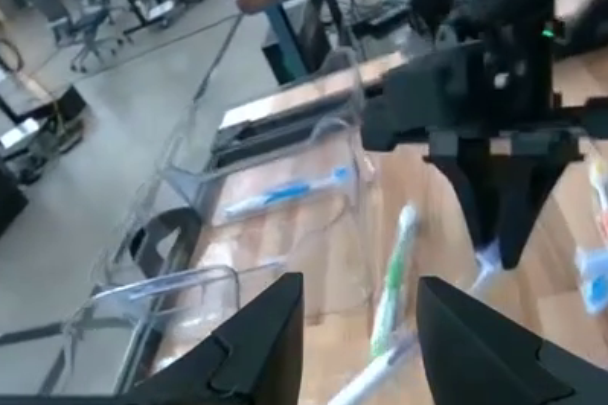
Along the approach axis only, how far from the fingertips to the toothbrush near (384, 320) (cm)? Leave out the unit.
26.5
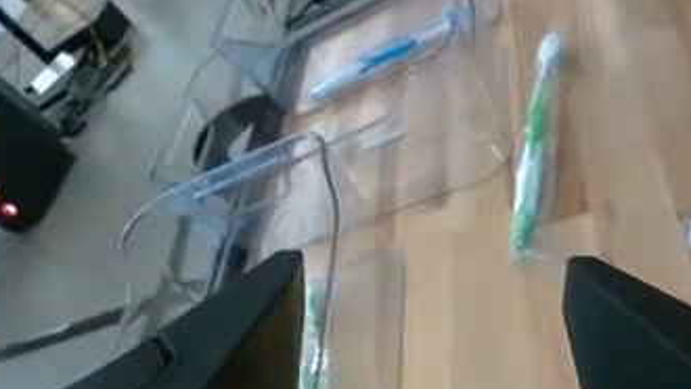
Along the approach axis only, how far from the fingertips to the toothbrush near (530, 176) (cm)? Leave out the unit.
30.0
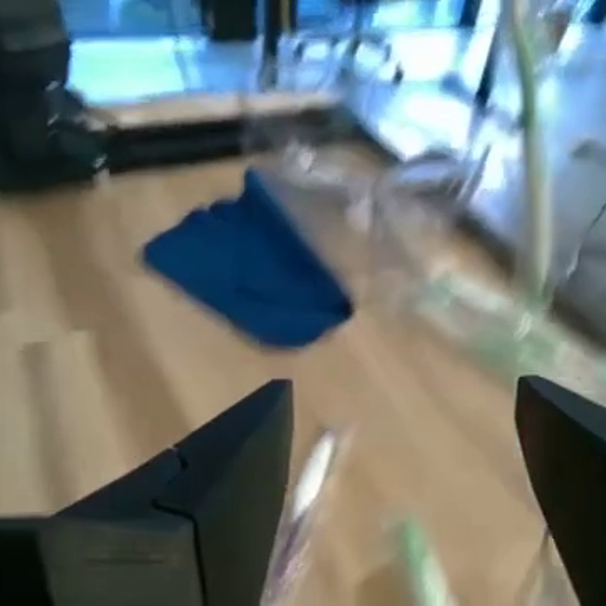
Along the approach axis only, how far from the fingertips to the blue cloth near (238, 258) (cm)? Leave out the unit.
36.9
